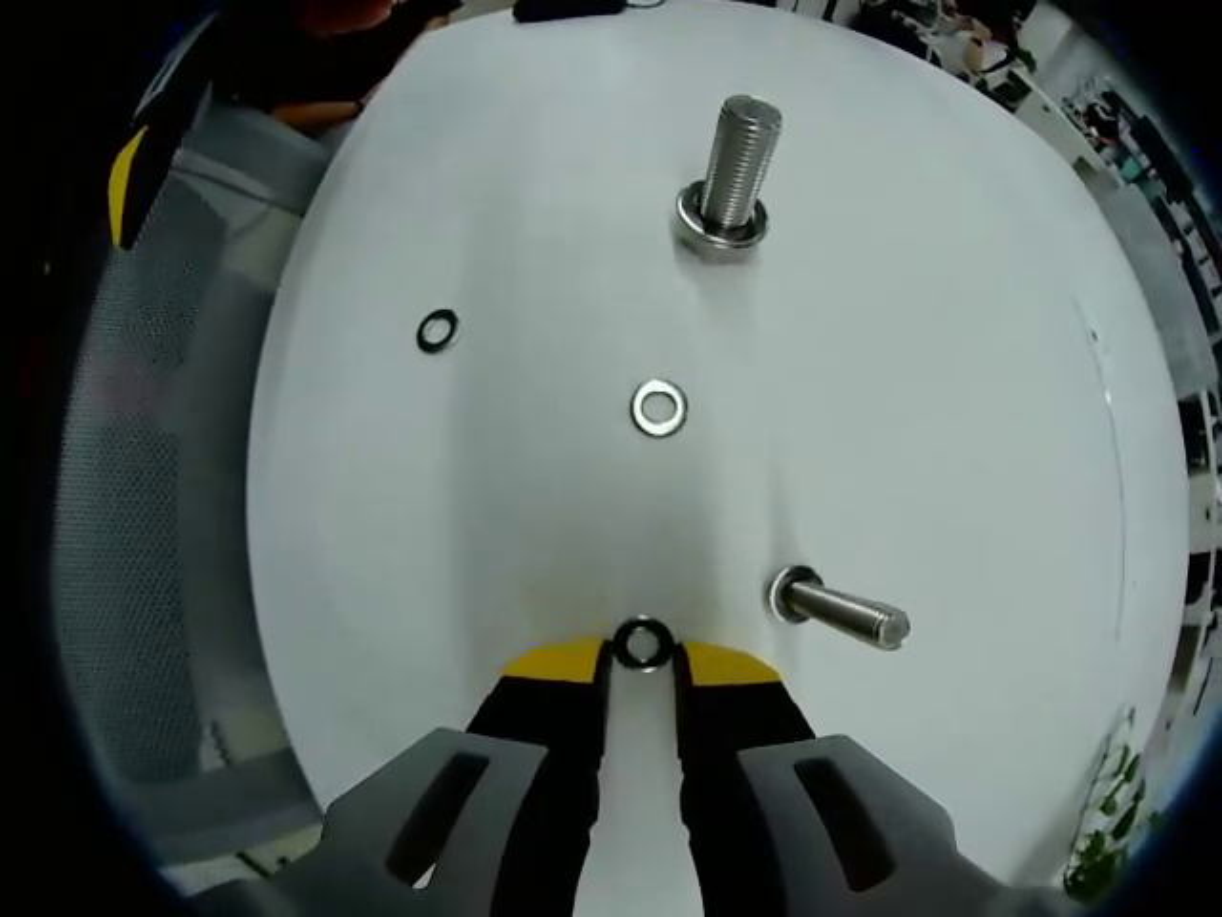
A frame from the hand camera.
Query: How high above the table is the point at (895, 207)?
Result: 0 inches
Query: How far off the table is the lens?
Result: 5 inches
